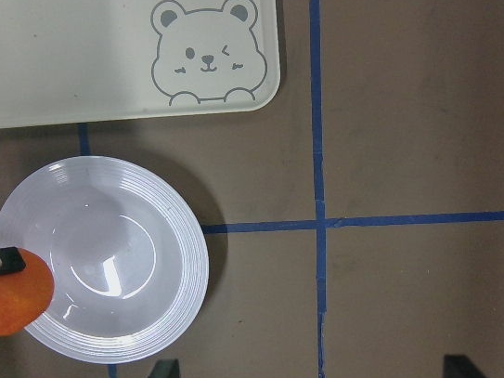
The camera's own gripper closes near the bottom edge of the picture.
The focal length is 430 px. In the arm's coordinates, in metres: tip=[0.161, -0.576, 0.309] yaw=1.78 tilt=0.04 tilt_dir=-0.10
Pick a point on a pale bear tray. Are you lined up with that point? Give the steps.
Pale bear tray: pixel (69, 55)
Where the gripper would land: (292, 226)
Error right in the picture ≈ -0.221 m
Error up in the picture ≈ 0.181 m
Picture right, in the arm's axes = (cos(yaw), sin(yaw)) = (cos(1.78), sin(1.78)) = (-0.208, 0.978)
Picture up, in the arm's axes = (-sin(yaw), cos(yaw)) = (-0.978, -0.208)
Move = error right · picture right + error up · picture up = -0.221 · (-0.208, 0.978) + 0.181 · (-0.978, -0.208) = (-0.131, -0.254) m
Target = tip + move = (0.161, -0.576) + (-0.131, -0.254) = (0.030, -0.830) m
Distance to move = √((-0.131)² + (-0.254)²) = 0.286 m
Lined up (within 0.02 m)? 0.286 ≥ 0.02, so no
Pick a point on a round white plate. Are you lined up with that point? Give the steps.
Round white plate: pixel (119, 239)
Where the gripper would land: (292, 226)
Error right in the picture ≈ -0.188 m
Error up in the picture ≈ -0.009 m
Picture right, in the arm's axes = (cos(yaw), sin(yaw)) = (cos(1.78), sin(1.78)) = (-0.208, 0.978)
Picture up, in the arm's axes = (-sin(yaw), cos(yaw)) = (-0.978, -0.208)
Move = error right · picture right + error up · picture up = -0.188 · (-0.208, 0.978) + (-0.009) · (-0.978, -0.208) = (0.048, -0.182) m
Target = tip + move = (0.161, -0.576) + (0.048, -0.182) = (0.209, -0.758) m
Distance to move = √(0.048² + (-0.182)²) = 0.188 m
Lined up (within 0.02 m)? 0.188 ≥ 0.02, so no
